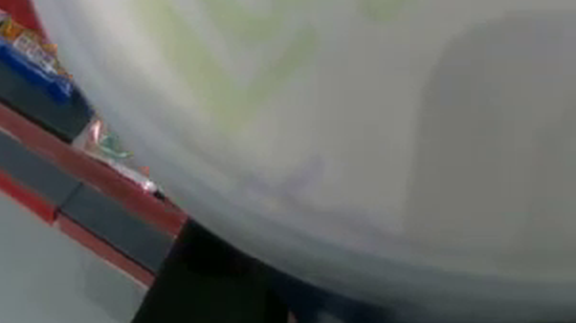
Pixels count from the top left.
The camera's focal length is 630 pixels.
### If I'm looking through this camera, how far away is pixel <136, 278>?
Around 1169 mm.

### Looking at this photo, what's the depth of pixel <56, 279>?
Around 1232 mm.

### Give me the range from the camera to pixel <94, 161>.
Around 776 mm.

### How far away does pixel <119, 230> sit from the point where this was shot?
Around 1176 mm.

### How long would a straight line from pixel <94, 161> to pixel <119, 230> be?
Around 425 mm.

